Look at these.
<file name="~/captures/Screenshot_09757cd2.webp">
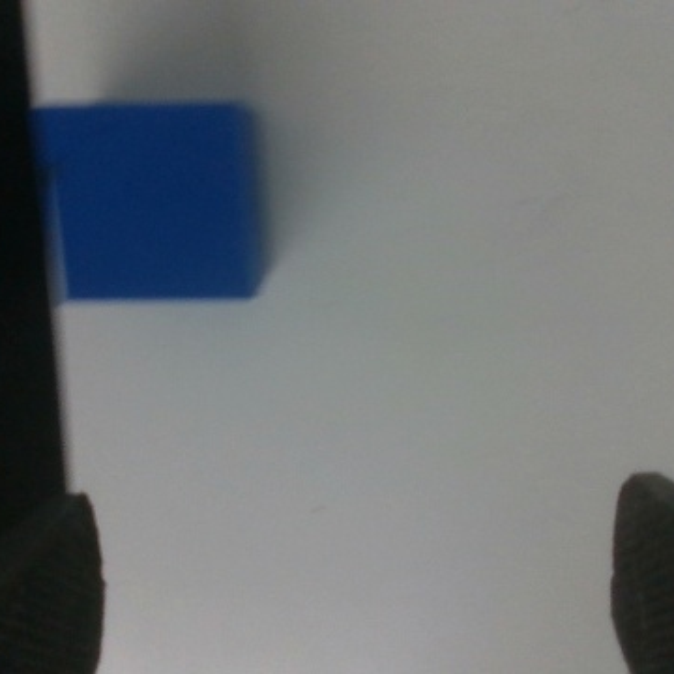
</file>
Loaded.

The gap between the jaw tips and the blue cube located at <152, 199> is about 118 mm.
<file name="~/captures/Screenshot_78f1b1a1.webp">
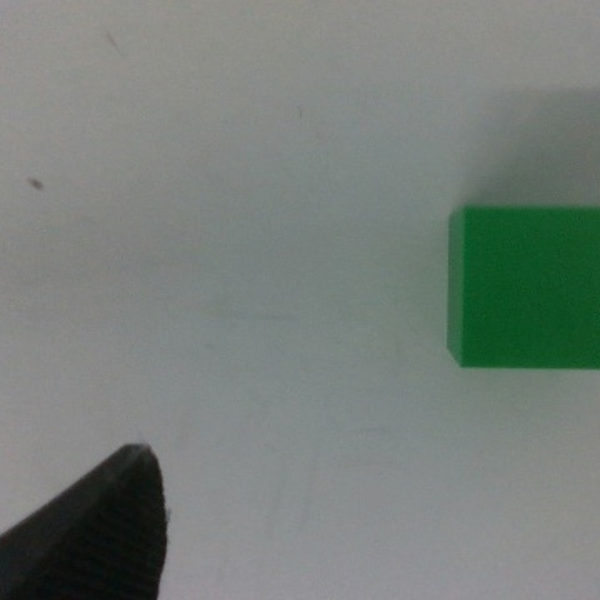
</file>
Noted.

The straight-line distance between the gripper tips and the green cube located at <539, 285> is 122 mm.
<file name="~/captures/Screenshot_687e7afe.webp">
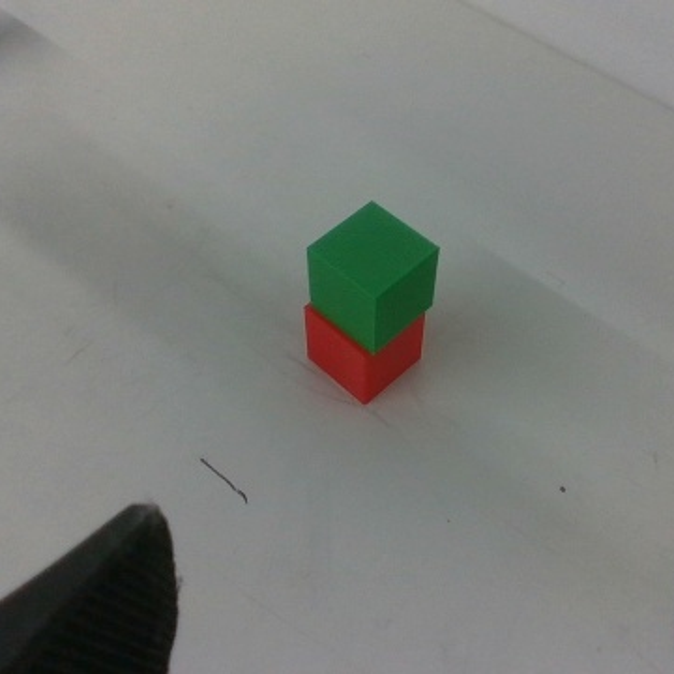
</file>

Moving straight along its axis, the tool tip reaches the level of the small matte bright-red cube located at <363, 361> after 339 mm.
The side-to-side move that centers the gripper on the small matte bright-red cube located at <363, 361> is 21 mm to the left.
